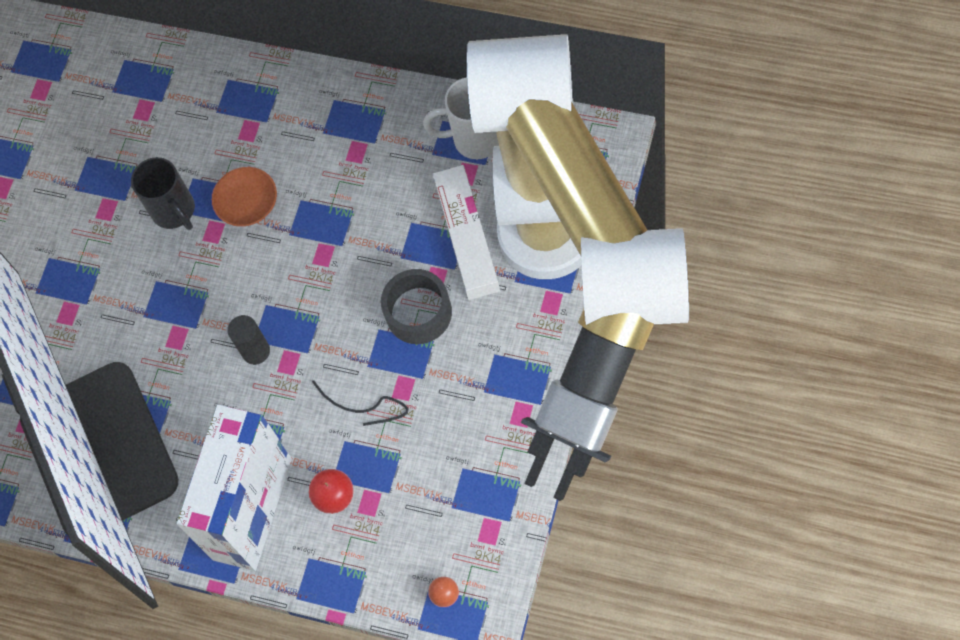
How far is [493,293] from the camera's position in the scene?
244.1 cm

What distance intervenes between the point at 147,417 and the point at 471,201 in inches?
21.39

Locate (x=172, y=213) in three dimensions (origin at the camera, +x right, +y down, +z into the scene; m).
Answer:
(-0.440, -0.152, 2.489)

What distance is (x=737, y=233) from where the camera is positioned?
322.7 centimetres

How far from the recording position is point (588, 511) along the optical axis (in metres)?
3.059

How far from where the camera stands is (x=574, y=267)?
7.964 ft

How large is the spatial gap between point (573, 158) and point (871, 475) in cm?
131.2

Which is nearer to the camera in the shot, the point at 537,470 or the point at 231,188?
the point at 537,470

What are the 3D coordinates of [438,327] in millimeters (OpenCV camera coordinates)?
(-57, 10, 2398)

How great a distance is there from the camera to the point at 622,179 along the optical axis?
248.6cm

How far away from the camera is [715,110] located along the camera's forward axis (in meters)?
3.326

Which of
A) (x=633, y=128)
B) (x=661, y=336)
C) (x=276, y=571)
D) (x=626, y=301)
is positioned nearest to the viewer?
(x=626, y=301)

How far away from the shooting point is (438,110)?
244.5cm

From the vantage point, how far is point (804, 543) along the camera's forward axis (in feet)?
9.840

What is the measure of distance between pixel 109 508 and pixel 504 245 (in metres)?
0.646

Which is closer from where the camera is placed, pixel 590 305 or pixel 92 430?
pixel 590 305

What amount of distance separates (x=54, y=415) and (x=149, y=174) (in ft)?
1.519
